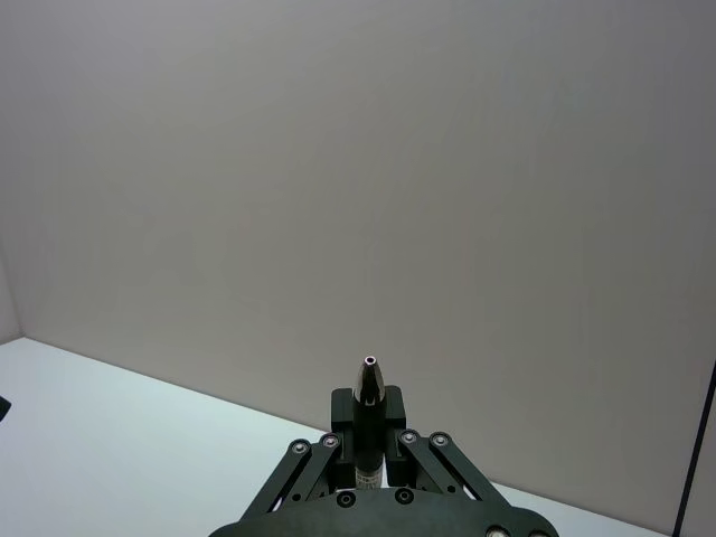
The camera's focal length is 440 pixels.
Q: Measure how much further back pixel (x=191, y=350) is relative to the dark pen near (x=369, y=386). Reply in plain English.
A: Looks like 45.7 centimeters.
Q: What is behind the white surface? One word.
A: Wall
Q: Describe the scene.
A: A black gripper reaches up from the bottom of the view, holding a dark, pen-like object with a shiny tapered tip. Behind it are a plain grey wall and a white surface. A thin black line runs along the right edge, and a small dark object shows at the left edge.
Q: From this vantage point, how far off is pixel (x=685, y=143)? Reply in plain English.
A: About 30.2 centimeters.
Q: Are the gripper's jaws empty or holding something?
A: Holding something
